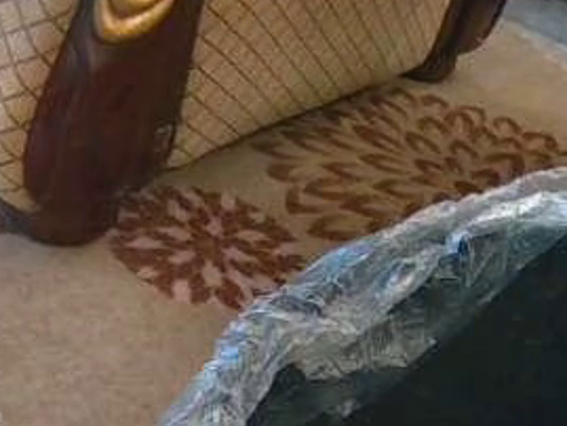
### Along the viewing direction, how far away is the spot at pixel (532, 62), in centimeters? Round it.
around 169 centimeters

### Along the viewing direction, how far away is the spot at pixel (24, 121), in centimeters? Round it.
around 71 centimeters

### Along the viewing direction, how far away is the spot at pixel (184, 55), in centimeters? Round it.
around 82 centimeters

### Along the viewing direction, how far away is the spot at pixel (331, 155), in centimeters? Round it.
around 116 centimeters

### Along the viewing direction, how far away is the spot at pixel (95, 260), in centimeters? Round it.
around 83 centimeters

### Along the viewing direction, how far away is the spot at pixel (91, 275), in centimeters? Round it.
around 81 centimeters

